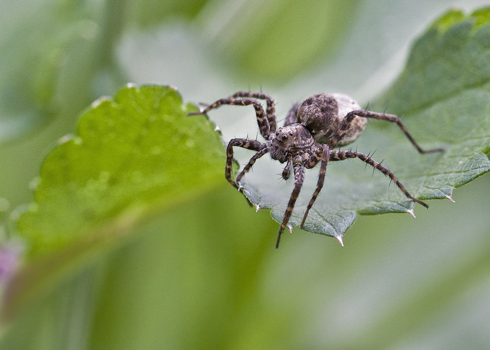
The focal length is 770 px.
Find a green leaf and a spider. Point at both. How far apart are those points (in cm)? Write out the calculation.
Green leaf: pixel (115, 180), depth ≈ 4.7 cm
Spider: pixel (306, 138), depth ≈ 6.0 cm
Offset across the image ≈ 1.3 cm
Depth offset = 6.0 − 4.7 = 1.3 cm
Straight-line distance = √(offset across the image² + depth offset²) = √(1.3² + 1.3²) = 1.8 cm
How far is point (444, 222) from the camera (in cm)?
6.8
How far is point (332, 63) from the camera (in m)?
0.065
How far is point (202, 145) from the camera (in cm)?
4.6
